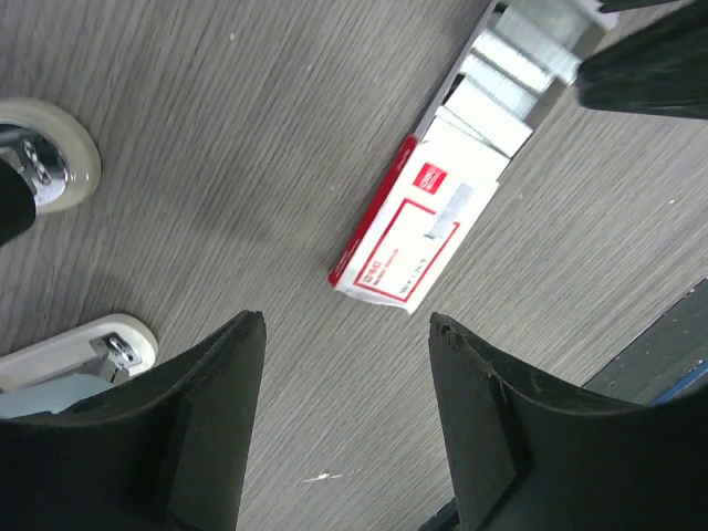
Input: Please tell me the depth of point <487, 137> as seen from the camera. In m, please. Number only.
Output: 0.158
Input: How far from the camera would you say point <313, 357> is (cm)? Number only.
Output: 21.4
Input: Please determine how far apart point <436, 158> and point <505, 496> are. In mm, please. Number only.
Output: 113
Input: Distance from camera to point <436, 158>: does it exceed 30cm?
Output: nope
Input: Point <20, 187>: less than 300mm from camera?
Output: yep
